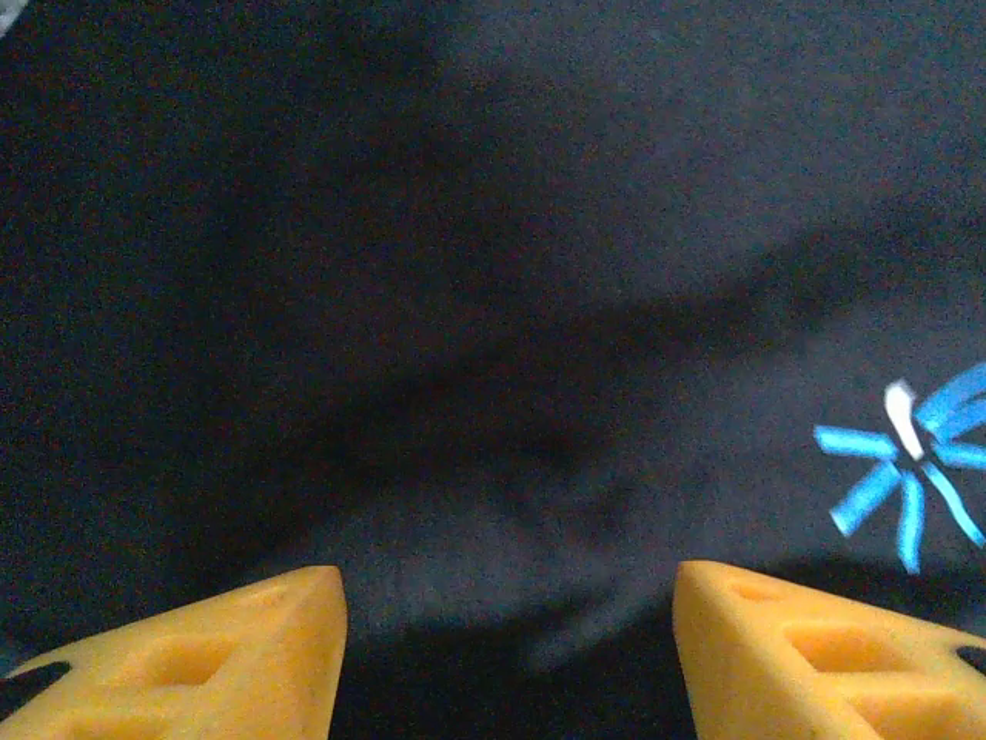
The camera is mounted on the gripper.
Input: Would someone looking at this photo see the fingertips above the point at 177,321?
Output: no
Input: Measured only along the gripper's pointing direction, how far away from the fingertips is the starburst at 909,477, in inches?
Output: 1.9
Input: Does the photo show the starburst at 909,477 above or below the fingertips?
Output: above
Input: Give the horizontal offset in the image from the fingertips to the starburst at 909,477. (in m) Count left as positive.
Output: -0.097
